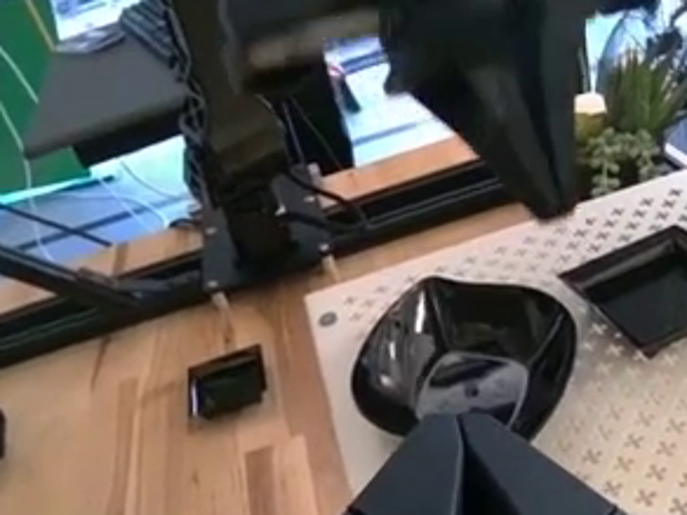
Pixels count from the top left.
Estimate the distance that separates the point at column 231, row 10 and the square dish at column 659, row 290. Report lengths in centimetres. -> 20.5 cm
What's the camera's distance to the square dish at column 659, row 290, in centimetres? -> 31.7 cm
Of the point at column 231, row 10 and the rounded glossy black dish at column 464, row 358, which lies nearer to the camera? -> the point at column 231, row 10
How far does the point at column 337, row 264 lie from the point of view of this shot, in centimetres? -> 72.8 cm
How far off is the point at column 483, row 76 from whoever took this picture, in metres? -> 0.264 m
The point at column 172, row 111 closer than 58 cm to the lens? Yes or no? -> no
